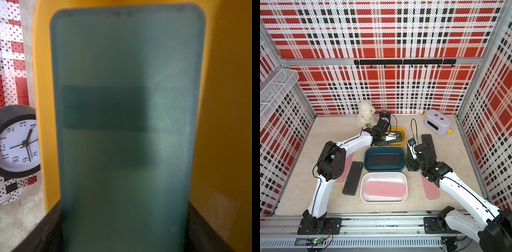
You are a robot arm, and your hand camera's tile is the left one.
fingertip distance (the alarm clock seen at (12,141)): 0.164 meters
